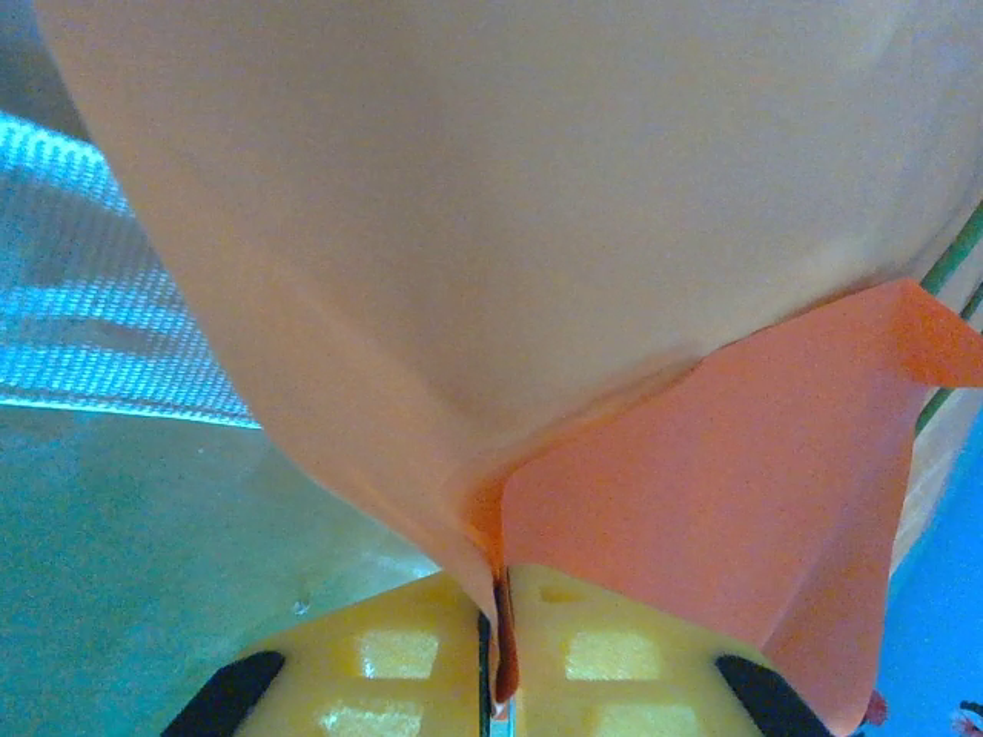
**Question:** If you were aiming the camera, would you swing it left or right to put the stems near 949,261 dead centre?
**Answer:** right

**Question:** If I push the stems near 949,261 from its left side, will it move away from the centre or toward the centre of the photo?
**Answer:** away from the centre

